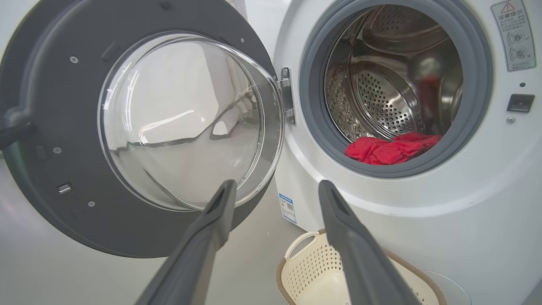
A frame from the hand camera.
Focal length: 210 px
Pick the farther one: the spot at (493,209) or the spot at (474,265). Answer in a sentence.
Comparing the spot at (474,265) and the spot at (493,209), the more distant object is the spot at (474,265).
Pick the farther one: the spot at (428,123) or the spot at (499,115). Answer in a sentence.
Comparing the spot at (499,115) and the spot at (428,123), the more distant object is the spot at (428,123).
Pick the farther one: the spot at (326,190) or the spot at (498,134). Answer in a sentence.
Comparing the spot at (498,134) and the spot at (326,190), the more distant object is the spot at (498,134).
Where along the depth axis is the spot at (286,239), counting from the camera? In m, please. Answer in a sentence.
In this image, the depth of the spot at (286,239) is roughly 0.742 metres.
Not the pixel distance, the real one: how far is the spot at (498,134) from the spot at (326,190)? In m, please. Answer in a sentence.
The estimated distance from the spot at (326,190) to the spot at (498,134) is 0.346 metres.
Estimate the true distance between the spot at (474,265) and the spot at (286,239). In m, please. Answer in a sentence.
The spot at (474,265) and the spot at (286,239) are 0.503 metres apart.
